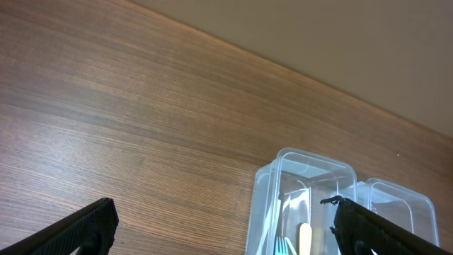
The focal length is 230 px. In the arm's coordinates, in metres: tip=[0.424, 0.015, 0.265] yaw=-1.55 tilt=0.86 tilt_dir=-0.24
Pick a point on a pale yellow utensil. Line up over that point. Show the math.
Pale yellow utensil: pixel (306, 229)
Spot straight below the gripper: (173, 214)
Error right in the image ≈ 0.222 m
Error up in the image ≈ -0.022 m
Image right, in the arm's axes = (cos(yaw), sin(yaw)) = (cos(-1.55), sin(-1.55)) = (0.021, -1.000)
Image up, in the arm's axes = (-sin(yaw), cos(yaw)) = (1.000, 0.021)
Move = error right · image right + error up · image up = 0.222 · (0.021, -1.000) + (-0.022) · (1.000, 0.021) = (-0.017, -0.222) m
Target = tip + move = (0.424, 0.015) + (-0.017, -0.222) = (0.407, -0.207) m
Distance to move = √((-0.017)² + (-0.222)²) = 0.223 m
Already lined up (within 0.02 m)? 0.223 ≥ 0.02, so no
